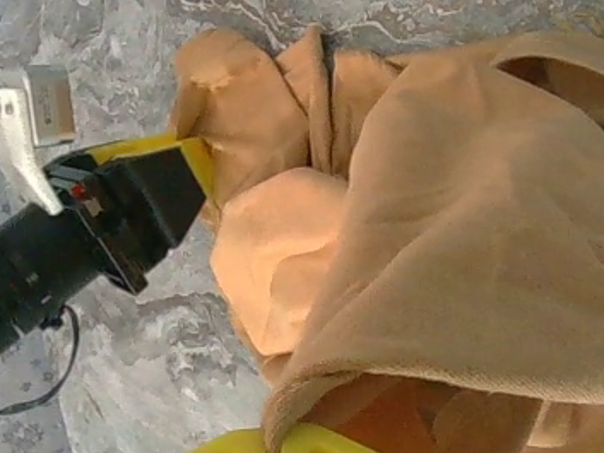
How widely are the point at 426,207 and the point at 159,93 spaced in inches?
15.53

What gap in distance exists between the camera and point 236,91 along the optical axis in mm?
388

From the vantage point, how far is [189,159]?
380mm

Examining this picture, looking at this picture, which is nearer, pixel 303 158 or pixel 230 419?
pixel 303 158

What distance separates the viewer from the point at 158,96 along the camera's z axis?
19.42 inches

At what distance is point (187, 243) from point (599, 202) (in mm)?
380

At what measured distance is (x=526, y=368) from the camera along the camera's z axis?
4.01 inches

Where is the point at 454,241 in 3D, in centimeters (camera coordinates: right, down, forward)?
(2.6, 0.3, 11.7)

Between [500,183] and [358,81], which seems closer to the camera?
[500,183]

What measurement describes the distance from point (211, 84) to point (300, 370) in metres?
0.32

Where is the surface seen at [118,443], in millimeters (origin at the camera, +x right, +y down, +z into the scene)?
(-182, 215, 656)

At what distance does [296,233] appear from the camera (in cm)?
32.0

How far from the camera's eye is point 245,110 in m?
0.38

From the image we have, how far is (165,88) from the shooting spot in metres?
0.48

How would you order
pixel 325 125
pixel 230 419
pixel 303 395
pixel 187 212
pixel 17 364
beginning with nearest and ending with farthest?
pixel 303 395, pixel 325 125, pixel 187 212, pixel 230 419, pixel 17 364

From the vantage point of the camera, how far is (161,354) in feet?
1.82

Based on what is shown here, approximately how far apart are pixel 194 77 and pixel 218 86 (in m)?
0.02

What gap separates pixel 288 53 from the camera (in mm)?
370

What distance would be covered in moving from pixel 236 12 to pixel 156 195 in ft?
0.43

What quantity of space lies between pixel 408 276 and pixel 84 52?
538 mm

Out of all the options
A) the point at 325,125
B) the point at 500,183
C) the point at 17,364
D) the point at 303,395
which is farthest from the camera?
the point at 17,364

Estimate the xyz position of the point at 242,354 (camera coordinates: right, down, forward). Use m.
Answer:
(-0.042, 0.088, 0.460)

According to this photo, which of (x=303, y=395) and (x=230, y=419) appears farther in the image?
(x=230, y=419)
